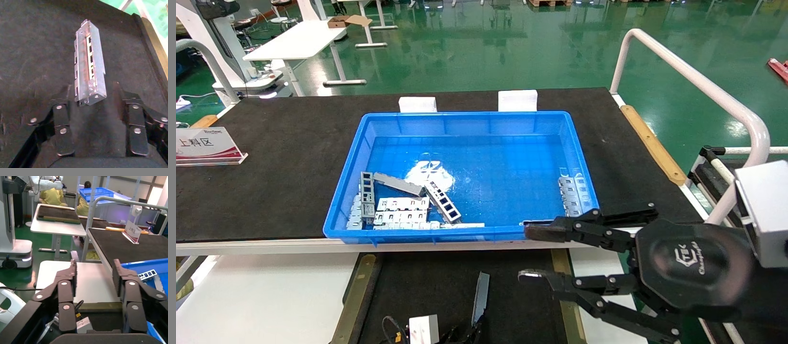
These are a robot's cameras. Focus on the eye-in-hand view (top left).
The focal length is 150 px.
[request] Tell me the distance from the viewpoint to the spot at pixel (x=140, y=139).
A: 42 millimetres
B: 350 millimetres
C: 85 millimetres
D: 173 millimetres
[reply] C: 85 millimetres
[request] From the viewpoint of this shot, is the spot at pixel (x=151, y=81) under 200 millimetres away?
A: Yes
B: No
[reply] B: No
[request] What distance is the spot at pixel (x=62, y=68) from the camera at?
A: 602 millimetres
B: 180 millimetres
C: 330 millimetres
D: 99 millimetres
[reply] B: 180 millimetres
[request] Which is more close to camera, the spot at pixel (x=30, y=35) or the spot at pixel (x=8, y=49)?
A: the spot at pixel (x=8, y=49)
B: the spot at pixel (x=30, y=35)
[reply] A: the spot at pixel (x=8, y=49)
